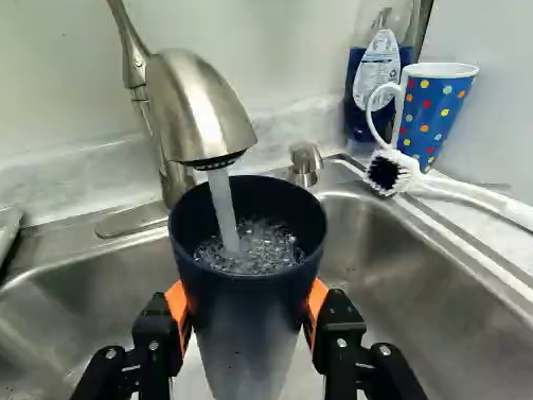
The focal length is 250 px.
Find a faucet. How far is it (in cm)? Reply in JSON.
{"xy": [196, 123], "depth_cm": 12.7}
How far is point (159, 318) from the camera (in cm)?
12.9
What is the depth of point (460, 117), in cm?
36.4
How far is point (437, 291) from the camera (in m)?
0.305
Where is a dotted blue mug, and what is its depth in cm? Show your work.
Location: (431, 91)
Edges: (382, 86), (452, 120)
Apparent span = sqrt((452 - 382)**2 + (120 - 86)**2) = 78 px
Physical span ~ 10.5 cm
Distance from the camera = focal length * physical span / apparent span = 250 * 10.5 / 78 = 33.7 cm
